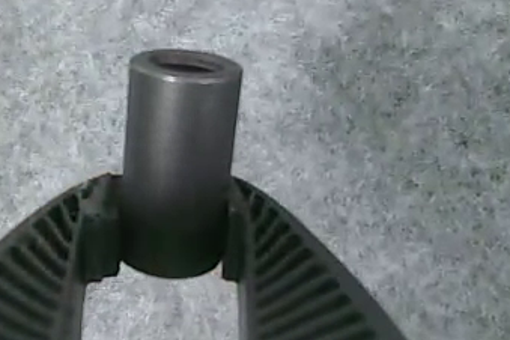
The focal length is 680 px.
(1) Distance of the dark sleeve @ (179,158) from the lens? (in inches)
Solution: The dark sleeve @ (179,158) sits about 4.6 inches away.
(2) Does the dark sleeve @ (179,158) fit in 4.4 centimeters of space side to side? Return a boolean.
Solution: True
